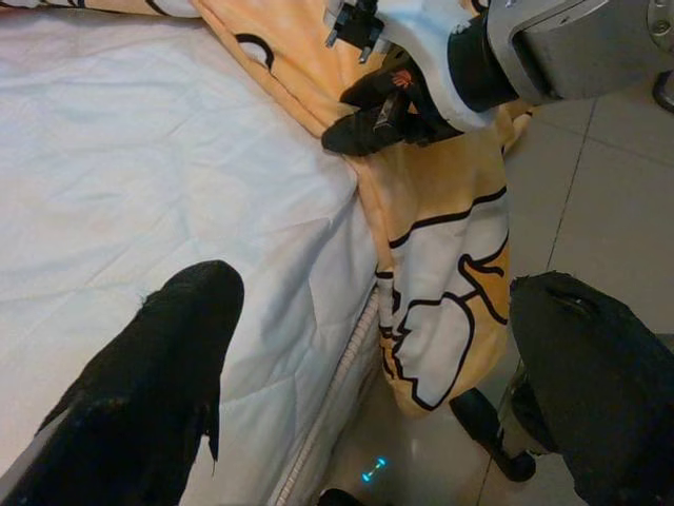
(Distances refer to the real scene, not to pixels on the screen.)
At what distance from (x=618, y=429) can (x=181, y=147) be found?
29.4 centimetres

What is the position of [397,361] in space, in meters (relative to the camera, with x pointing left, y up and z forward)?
(-0.052, -0.098, 0.392)

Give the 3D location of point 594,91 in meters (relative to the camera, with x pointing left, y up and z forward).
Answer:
(-0.109, 0.070, 0.183)

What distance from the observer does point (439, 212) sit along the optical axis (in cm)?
34.9

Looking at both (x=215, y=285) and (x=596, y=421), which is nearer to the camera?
(x=596, y=421)

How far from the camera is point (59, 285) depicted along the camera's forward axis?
0.810 ft

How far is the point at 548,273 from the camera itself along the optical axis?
91 millimetres

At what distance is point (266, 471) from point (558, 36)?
26.3 cm

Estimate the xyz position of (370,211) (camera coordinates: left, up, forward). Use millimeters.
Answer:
(-21, 31, 313)

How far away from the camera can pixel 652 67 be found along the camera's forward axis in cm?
16.5

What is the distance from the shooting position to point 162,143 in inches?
11.66

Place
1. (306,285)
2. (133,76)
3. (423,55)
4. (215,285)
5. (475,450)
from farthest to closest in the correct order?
(475,450) → (133,76) → (306,285) → (423,55) → (215,285)

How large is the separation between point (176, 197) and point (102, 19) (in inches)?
7.76

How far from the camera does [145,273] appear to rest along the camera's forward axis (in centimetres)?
25.3

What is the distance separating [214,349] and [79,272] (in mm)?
213

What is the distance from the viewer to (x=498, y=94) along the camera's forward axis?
0.208 meters

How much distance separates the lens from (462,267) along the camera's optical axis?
379 millimetres

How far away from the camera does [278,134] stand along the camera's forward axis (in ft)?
0.994

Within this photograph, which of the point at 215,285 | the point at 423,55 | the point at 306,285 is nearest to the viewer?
the point at 215,285

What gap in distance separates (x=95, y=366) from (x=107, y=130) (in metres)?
0.288

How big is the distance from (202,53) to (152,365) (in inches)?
13.23

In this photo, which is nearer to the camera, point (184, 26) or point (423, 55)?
point (423, 55)
